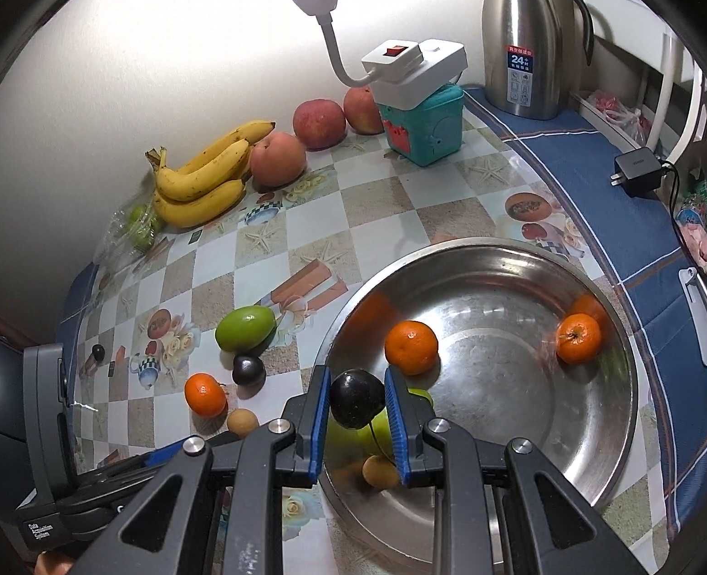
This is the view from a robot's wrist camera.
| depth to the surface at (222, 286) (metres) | 0.28 |
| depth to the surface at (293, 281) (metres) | 0.26 |
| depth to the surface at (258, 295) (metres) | 0.26 |
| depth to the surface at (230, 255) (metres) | 0.30 |
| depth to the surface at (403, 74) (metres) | 0.19 |
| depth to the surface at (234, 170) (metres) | 0.33 |
